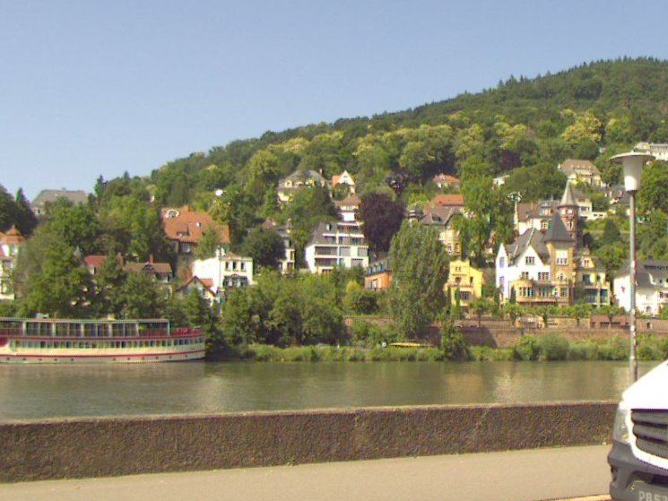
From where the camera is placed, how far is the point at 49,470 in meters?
8.79

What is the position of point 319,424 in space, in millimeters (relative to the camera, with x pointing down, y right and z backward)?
(1955, -163, -10210)

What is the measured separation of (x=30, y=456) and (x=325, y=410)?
3254 mm

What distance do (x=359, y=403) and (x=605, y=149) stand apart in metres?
5.18

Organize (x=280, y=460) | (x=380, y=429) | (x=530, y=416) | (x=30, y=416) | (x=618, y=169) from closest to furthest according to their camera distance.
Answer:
(x=30, y=416) → (x=280, y=460) → (x=380, y=429) → (x=530, y=416) → (x=618, y=169)

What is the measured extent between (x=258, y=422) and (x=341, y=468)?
1188 mm

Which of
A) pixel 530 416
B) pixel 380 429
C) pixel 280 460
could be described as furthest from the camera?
pixel 530 416

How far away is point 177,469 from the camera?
8.98m

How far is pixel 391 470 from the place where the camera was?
357 inches

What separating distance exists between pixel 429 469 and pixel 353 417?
137 centimetres

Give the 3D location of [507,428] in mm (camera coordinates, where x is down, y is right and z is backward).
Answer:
(2256, 2288, -11369)

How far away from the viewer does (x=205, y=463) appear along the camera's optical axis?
30.8 ft

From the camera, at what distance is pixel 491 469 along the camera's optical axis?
9.21 meters

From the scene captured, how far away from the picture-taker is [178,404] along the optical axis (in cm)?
982

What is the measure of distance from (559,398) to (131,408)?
586 cm

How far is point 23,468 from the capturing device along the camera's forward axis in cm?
871

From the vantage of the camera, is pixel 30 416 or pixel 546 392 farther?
pixel 546 392

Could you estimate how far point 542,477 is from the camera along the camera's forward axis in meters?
8.67

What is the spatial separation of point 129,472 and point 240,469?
1.11m

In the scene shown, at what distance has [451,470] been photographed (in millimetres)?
9285

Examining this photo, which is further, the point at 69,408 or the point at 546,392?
the point at 546,392

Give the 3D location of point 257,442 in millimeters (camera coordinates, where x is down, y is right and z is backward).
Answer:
(2066, -853, -9813)

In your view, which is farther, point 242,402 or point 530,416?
point 530,416
